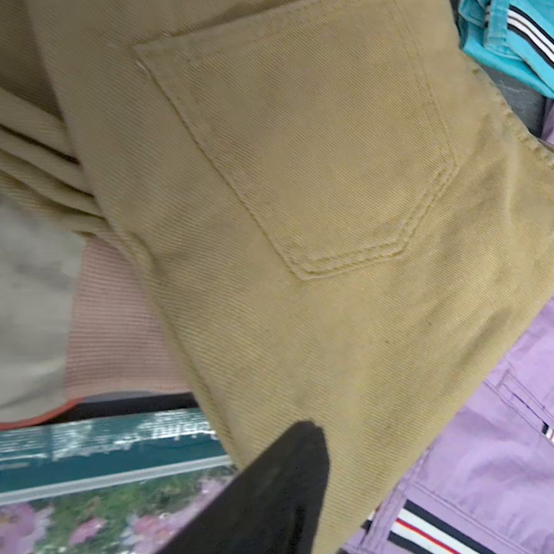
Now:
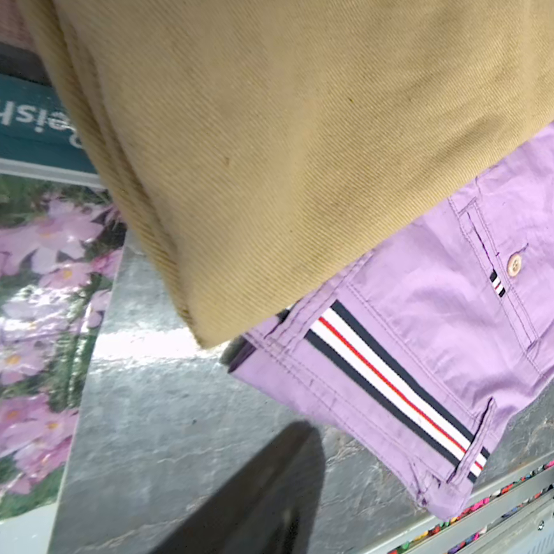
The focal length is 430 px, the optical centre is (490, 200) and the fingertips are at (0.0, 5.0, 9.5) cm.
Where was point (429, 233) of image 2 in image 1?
[473, 415]
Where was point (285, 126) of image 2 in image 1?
[342, 389]
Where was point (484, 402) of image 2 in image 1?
out of view
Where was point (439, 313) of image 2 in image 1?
[499, 482]
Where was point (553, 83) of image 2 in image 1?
[547, 262]
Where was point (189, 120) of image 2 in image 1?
[276, 423]
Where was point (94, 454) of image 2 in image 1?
out of view
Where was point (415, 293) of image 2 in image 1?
[473, 471]
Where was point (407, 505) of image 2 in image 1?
out of view
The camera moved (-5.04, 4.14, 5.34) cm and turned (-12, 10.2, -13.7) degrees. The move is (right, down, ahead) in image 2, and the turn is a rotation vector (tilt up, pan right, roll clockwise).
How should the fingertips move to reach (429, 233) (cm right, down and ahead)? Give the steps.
Match in image 1: (473, 415)
Lens distortion: small
Without the rotation = (473, 415) rotated by (12, -10.2, 13.7) degrees = (361, 299)
Parallax in x = 361 − 429 = -68 px
Pixels from centre = 361 − 490 = -129 px
Depth = (focal length × move right − pixels from centre × move ahead) ÷ parallax = (430 × (-5.04) − (-129) × 5.34) ÷ (-68) = (-2167.2 − (-688.86)) ÷ (-68) = -1478.34 ÷ (-68) = 21.7 cm
Right of the camera ≈ -3.1 cm
Down from the camera ≈ 1.5 cm
Offset = (right, down, depth) − fingertips = (-3.1, 1.5, 21.7) − (0.0, 5.0, 9.5) = (-3.1, -3.5, 12.2) cm
If I closed now, would that point be between the fingertips? no
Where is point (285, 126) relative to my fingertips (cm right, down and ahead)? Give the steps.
Match in image 1: (342, 389)
Lens distortion: small, but non-square pixels can throw off triangulation
Estimated depth ≈ 14.3 cm
Right of the camera ≈ -6.9 cm
Down from the camera ≈ -2.3 cm
Offset = (right, down, depth) − fingertips = (-6.9, -2.3, 14.3) − (0.0, 5.0, 9.5) = (-6.9, -7.3, 4.8) cm
If I closed now, would that point be between the fingertips? no
